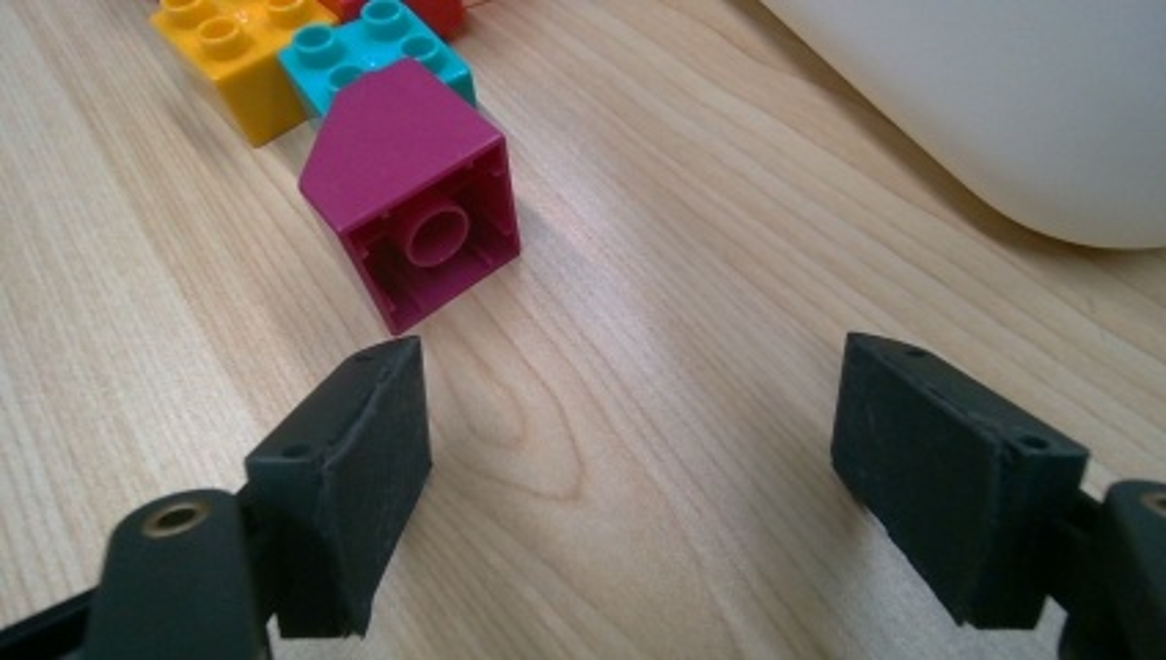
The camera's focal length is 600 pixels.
The magenta block @ [405, 171] is roughly 3.0 centimetres across.
